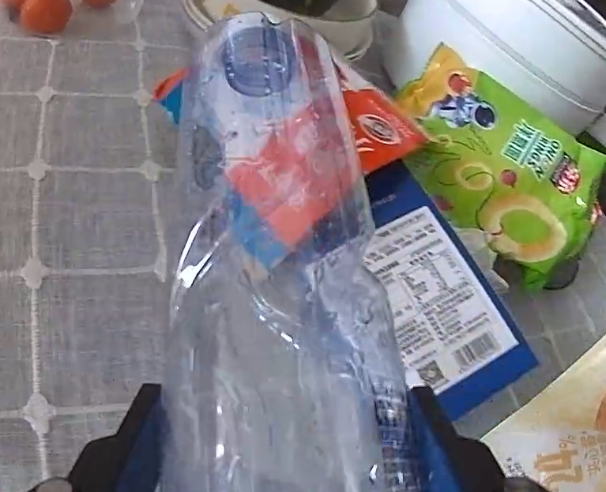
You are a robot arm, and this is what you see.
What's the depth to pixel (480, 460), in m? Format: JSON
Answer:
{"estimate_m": 0.083}
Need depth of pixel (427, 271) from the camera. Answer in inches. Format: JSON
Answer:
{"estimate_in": 10.0}
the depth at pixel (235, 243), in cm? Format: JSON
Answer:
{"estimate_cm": 11.8}
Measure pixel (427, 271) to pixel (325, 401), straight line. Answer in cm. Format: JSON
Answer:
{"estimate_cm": 17.0}
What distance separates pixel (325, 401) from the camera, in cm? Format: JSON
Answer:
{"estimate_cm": 9.6}
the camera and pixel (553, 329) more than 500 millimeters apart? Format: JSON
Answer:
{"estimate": false}
